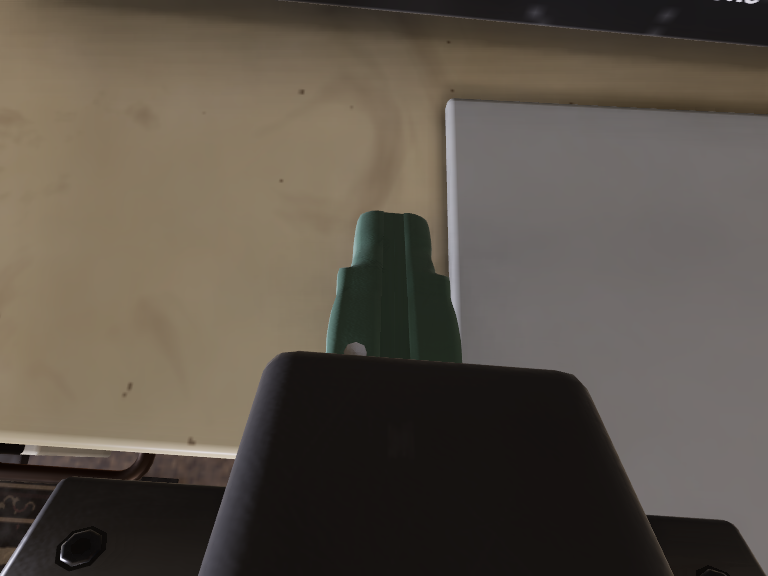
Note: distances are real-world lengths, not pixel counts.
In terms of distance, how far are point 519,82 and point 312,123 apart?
8.7 centimetres

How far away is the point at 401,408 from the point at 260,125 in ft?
0.602

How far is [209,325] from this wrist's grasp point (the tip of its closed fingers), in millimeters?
69

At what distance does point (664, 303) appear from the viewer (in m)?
0.183

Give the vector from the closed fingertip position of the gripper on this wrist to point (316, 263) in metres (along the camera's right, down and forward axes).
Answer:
(-0.026, 0.007, 0.021)

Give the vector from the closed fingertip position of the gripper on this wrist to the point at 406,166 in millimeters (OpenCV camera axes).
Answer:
(6, -30, 36)

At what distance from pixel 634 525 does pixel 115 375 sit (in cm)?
17.2

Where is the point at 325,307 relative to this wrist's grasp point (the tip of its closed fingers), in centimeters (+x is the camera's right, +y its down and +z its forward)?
(-2.3, 2.3, 1.7)

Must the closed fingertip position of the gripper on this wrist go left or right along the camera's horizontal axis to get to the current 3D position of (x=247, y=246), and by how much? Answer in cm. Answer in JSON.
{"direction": "left", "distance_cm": 5.1}

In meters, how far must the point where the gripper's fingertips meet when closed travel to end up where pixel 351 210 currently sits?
0.035

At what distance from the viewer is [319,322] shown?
18.3 cm

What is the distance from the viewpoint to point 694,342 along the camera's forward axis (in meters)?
0.179

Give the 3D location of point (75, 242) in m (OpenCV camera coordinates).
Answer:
(-0.108, -0.016, 0.187)

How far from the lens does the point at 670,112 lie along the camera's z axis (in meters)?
0.209

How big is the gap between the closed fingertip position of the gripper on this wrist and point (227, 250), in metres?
0.062

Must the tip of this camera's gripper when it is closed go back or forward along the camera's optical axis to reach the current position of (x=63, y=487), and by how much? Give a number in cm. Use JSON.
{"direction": "back", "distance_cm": 10.7}

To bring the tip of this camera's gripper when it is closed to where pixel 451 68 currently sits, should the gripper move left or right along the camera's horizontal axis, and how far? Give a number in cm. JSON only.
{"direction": "right", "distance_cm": 2.6}

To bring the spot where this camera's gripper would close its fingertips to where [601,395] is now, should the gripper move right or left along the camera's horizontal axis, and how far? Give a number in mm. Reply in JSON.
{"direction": "right", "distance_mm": 68}

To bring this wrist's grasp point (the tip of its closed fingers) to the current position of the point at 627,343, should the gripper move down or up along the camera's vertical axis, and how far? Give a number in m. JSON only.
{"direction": "down", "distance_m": 0.035}

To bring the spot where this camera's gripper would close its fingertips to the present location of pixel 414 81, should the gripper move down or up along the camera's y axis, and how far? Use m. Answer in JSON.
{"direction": "up", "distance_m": 0.068}
